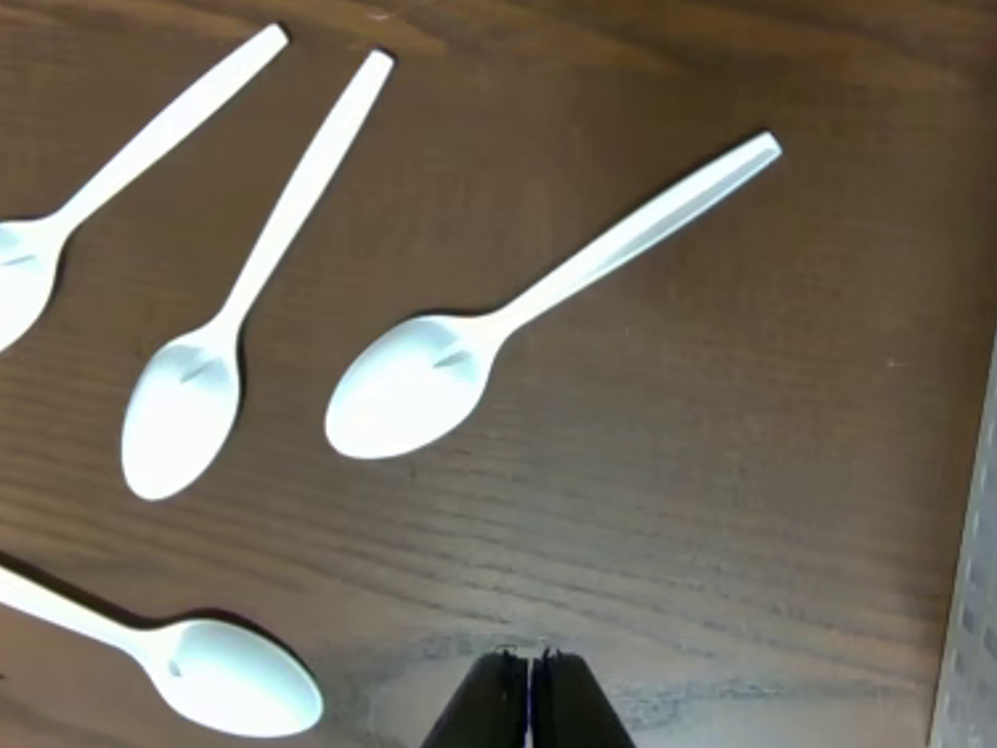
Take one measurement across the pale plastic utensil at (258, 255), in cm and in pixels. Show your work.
Physical size: about 14.8 cm
Endpoints: (139, 496), (334, 104)
Apparent size = sqrt((334 - 139)^2 + (496 - 104)^2) = 438 px
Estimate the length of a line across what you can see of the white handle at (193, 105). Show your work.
Physical size: about 10.1 cm
Endpoints: (59, 223), (281, 29)
Apparent size = sqrt((281 - 59)^2 + (223 - 29)^2) = 295 px
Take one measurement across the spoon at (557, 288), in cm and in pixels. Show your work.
Physical size: about 16.9 cm
Endpoints: (329, 441), (775, 143)
Apparent size = sqrt((775 - 329)^2 + (441 - 143)^2) = 536 px
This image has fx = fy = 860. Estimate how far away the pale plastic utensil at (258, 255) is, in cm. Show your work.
Distance from the camera = focal length * physical size / apparent size = 860 * 14.8 / 438 = 29.1 cm
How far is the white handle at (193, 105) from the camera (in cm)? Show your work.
Distance from the camera = focal length * physical size / apparent size = 860 * 10.1 / 295 = 29.4 cm
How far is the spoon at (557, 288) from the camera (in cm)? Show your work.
Distance from the camera = focal length * physical size / apparent size = 860 * 16.9 / 536 = 27.1 cm
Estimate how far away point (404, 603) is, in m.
0.285
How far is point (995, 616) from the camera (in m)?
0.222
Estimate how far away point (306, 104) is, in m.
0.281
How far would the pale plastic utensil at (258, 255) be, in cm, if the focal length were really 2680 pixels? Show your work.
Distance from the camera = focal length * physical size / apparent size = 2680 * 14.8 / 438 = 90.6 cm
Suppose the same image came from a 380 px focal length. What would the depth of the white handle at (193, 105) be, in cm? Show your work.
Distance from the camera = focal length * physical size / apparent size = 380 * 10.1 / 295 = 13.0 cm
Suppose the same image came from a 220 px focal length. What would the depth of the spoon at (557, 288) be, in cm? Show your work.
Distance from the camera = focal length * physical size / apparent size = 220 * 16.9 / 536 = 6.9 cm
